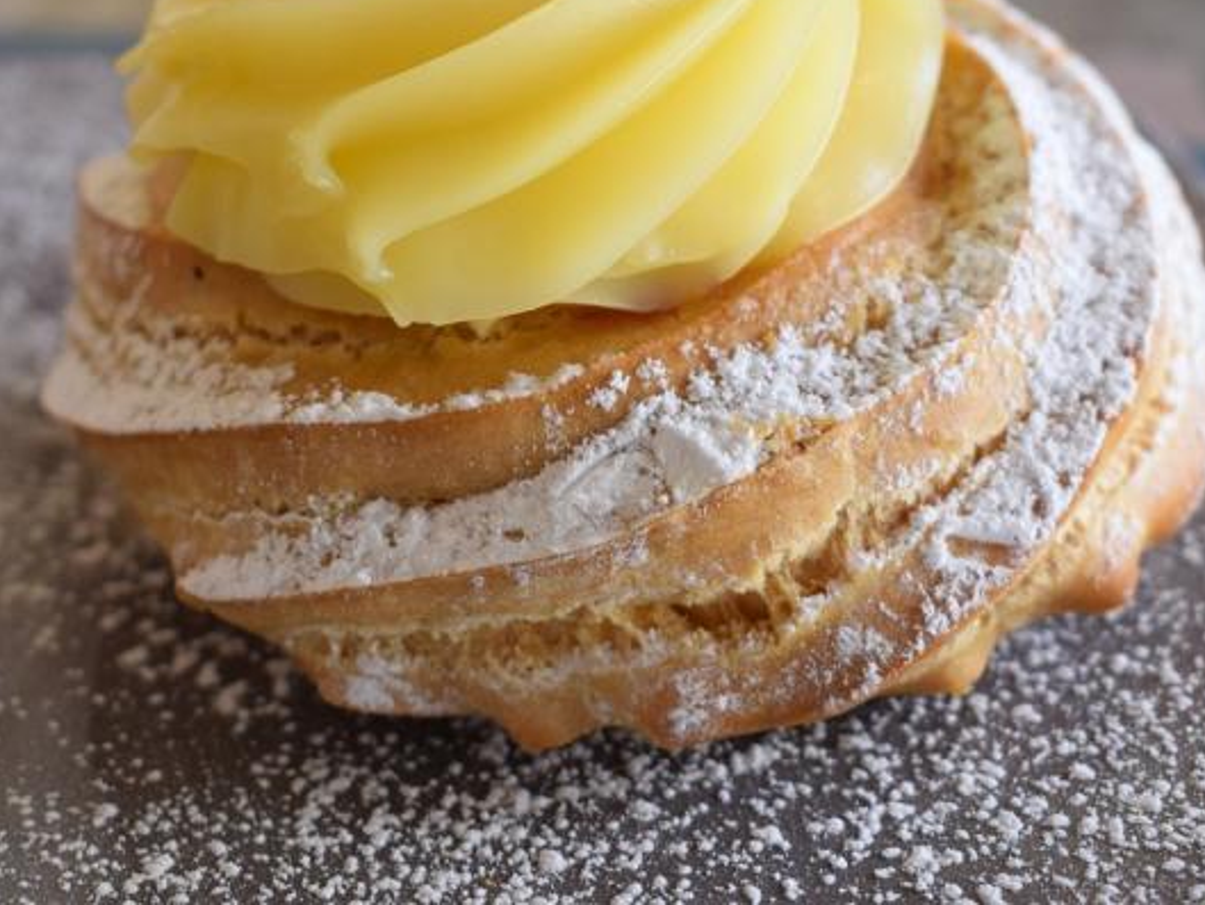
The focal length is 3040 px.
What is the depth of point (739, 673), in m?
0.238
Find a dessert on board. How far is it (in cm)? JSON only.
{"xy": [627, 279], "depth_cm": 23.8}
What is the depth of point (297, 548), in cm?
24.2
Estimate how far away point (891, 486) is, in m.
0.237
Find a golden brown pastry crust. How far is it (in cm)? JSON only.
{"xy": [684, 564], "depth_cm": 23.3}
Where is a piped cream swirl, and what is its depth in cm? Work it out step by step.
Position in the image: (534, 74)
Opposite edges: (130, 101), (937, 46)
Span in pixels = sqrt((937 - 130)^2 + (101 - 46)^2) = 809 px
Actual span ≈ 6.3 cm
Distance = focal length * actual span / span in pixels = 3040 * 6.3 / 809 = 23.7 cm
